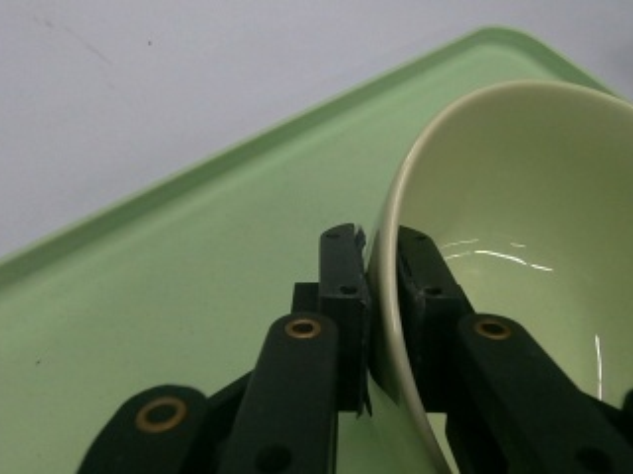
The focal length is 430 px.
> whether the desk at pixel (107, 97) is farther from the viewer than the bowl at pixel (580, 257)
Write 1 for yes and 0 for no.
1
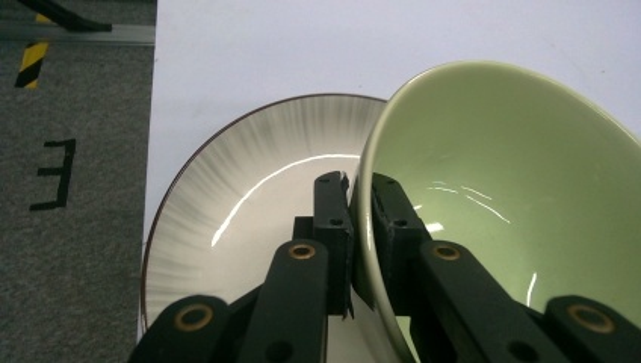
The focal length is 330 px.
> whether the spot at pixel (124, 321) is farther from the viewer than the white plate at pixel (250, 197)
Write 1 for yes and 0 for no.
1
